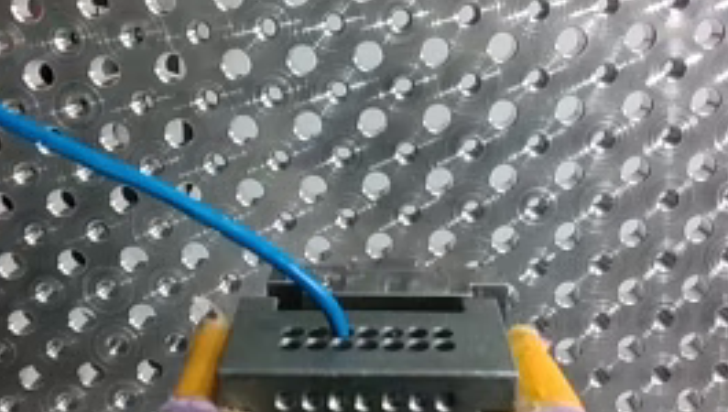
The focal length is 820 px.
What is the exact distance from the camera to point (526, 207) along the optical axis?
259 mm

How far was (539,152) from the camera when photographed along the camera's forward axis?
255 mm

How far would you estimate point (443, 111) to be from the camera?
0.252 m

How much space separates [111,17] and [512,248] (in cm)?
14.1

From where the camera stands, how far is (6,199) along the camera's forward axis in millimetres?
266

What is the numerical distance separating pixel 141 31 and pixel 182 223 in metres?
0.060

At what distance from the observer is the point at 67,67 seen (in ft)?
0.822

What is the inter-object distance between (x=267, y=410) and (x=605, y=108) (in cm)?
16.4

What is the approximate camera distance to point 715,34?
0.802 feet

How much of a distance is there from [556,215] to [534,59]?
0.161 feet

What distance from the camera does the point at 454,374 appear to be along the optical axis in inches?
4.83

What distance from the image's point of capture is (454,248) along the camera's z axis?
26.3 centimetres

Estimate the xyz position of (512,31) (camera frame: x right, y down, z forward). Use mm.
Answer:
(44, -51, 245)

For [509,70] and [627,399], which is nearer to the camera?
[509,70]

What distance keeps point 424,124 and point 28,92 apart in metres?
0.121

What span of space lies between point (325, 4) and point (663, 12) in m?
0.098

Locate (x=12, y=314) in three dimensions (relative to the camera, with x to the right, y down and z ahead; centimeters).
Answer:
(-11.6, 3.6, 27.3)

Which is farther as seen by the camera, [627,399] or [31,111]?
[627,399]

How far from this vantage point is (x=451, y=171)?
257 millimetres

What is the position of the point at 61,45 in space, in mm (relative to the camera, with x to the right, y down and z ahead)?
(-91, -48, 250)
